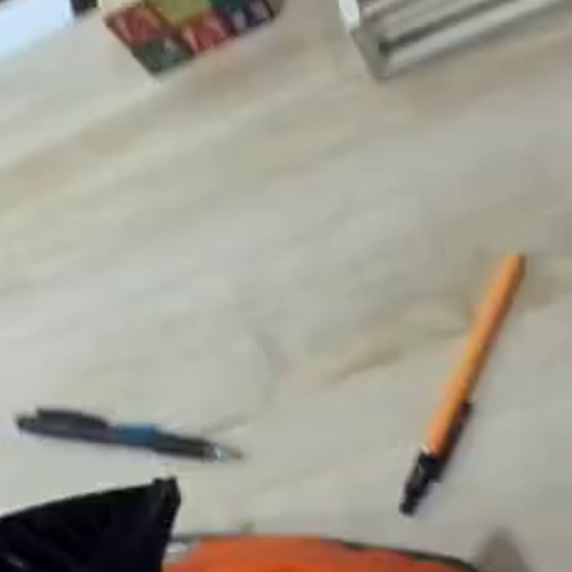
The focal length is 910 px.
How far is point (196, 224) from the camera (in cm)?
54.2
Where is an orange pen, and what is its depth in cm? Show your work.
Position in the image: (449, 419)
Opposite edges: (411, 513), (514, 256)
Span in the image = √((514 - 411)² + (513 - 256)²) = 277 px
Real span ≈ 14.3 cm
Distance = focal length · real span / span in the image = 910 · 14.3 / 277 = 47.0 cm
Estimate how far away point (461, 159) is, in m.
0.50
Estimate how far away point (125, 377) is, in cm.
53.0
